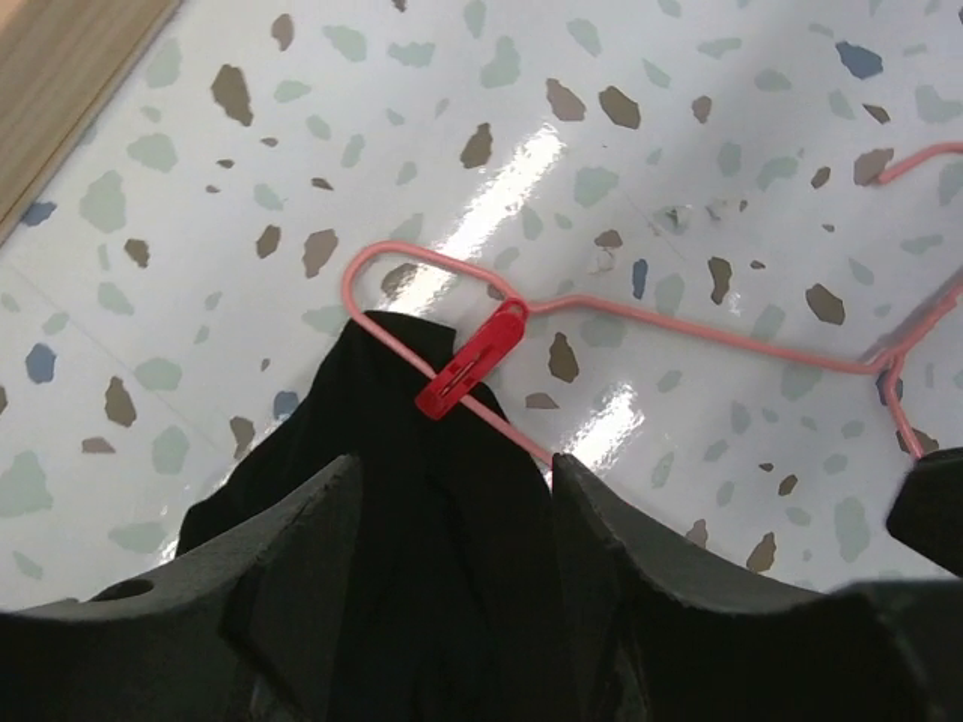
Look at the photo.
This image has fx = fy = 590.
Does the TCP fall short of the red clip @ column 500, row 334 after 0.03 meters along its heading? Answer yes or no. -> yes
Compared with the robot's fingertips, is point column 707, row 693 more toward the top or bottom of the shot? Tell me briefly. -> Point column 707, row 693 is closer to the bottom edge than the robot's fingertips.
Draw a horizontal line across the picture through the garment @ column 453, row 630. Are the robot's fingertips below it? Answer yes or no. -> No.
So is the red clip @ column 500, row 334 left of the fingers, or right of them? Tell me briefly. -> To grasp the red clip @ column 500, row 334, the jaws have to slide right.
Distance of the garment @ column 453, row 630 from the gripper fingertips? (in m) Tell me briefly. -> The gap from the gripper tips to the garment @ column 453, row 630 is around 0.096 meters.
